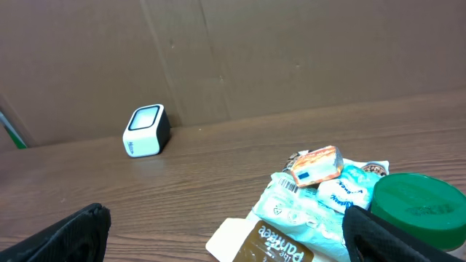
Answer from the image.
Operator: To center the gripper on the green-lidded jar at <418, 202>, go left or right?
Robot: right
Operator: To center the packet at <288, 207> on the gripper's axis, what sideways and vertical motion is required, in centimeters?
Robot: right: 6.0 centimeters and down: 10.6 centimeters
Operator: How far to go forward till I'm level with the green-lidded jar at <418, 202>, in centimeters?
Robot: 8.0 centimeters
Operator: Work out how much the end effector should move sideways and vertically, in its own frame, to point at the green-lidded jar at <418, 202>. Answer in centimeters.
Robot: right: 15.5 centimeters and down: 6.4 centimeters
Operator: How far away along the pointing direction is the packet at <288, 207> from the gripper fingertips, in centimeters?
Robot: 12.0 centimeters
